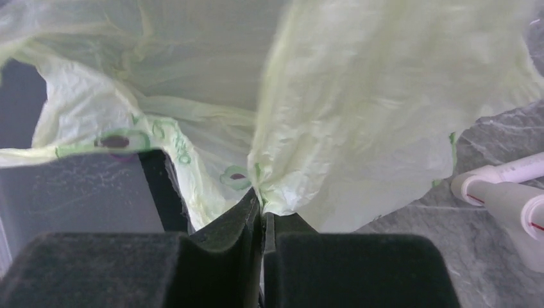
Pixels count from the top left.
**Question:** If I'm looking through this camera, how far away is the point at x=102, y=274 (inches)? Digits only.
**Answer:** 1.2

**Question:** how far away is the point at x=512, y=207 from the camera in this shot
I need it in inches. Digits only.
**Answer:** 7.8

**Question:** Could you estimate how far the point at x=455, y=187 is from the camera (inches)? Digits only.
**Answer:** 12.8

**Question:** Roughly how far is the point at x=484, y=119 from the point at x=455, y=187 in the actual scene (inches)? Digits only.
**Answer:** 3.7

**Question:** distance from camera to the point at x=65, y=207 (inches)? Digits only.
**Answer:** 20.8

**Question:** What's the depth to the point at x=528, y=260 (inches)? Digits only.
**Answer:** 8.0

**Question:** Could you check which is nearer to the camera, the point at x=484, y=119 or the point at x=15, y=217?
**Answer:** point at x=484, y=119

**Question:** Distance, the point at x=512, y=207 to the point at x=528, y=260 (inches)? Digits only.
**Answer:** 1.8

